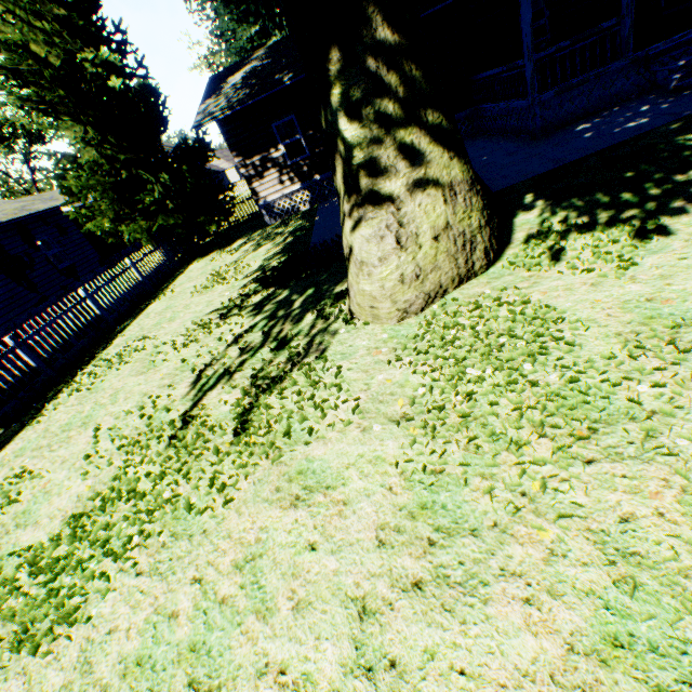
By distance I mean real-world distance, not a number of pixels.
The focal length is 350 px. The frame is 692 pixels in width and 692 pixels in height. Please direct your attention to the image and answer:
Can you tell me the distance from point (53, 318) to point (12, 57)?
9.74 m

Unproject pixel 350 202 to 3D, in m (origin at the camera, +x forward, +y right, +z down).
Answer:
(4.99, 0.07, -2.07)

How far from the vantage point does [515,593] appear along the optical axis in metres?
2.10

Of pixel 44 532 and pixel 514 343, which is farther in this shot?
pixel 44 532

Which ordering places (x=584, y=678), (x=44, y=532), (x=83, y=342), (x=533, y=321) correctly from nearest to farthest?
(x=584, y=678) → (x=533, y=321) → (x=44, y=532) → (x=83, y=342)

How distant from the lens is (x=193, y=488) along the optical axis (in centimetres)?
387

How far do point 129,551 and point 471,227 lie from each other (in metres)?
5.72

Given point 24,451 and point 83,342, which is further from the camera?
point 83,342

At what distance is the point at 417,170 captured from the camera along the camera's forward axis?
455 centimetres

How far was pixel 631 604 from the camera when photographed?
1.87 m

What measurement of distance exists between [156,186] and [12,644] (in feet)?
45.4

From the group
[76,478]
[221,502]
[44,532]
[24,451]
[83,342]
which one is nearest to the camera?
[221,502]

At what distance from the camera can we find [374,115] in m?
4.29

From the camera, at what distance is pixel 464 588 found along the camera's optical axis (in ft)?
7.25

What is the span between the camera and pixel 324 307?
6.39 metres

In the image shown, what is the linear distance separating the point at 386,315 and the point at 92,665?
4.55 meters

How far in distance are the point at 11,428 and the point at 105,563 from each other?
646 cm

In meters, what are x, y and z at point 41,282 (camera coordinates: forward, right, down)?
(16.36, -14.39, -2.99)

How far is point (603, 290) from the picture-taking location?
3.96m

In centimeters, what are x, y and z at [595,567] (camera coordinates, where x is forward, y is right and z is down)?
(205, 148, 131)

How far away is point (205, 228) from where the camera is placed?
1614cm

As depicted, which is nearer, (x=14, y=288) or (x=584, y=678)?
(x=584, y=678)

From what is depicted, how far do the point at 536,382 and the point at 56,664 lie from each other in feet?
15.6
